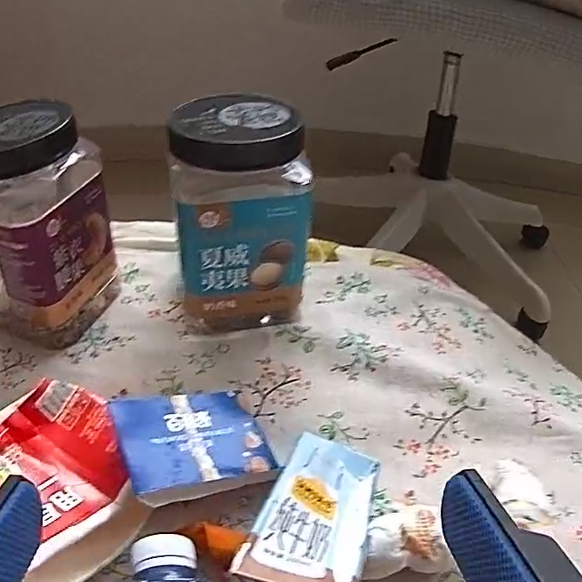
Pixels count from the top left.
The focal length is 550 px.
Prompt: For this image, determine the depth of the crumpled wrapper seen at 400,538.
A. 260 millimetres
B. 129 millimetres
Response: A.

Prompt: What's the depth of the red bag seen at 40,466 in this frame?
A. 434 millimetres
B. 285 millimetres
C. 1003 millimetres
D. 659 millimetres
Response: B.

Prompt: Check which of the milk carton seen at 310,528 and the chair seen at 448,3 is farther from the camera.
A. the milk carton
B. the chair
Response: B.

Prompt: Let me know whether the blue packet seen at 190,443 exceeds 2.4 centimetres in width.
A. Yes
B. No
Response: A.

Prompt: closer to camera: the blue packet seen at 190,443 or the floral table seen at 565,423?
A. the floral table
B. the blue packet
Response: B.

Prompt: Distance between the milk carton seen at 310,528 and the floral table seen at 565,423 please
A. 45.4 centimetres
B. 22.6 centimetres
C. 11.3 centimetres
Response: B.

